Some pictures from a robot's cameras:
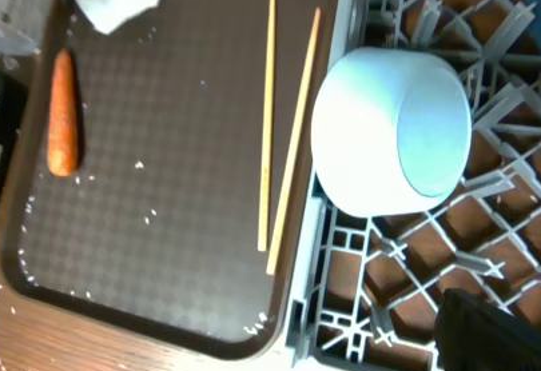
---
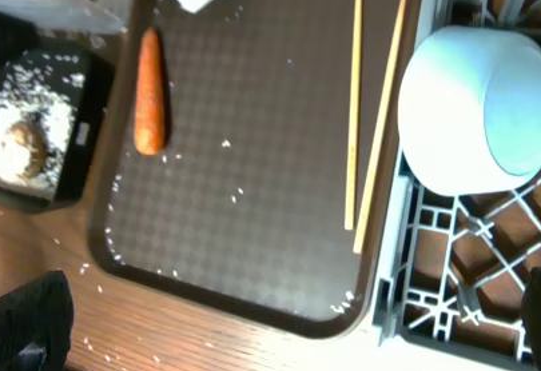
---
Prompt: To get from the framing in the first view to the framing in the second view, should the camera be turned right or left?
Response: left

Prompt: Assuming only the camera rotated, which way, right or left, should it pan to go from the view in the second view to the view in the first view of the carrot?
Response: right

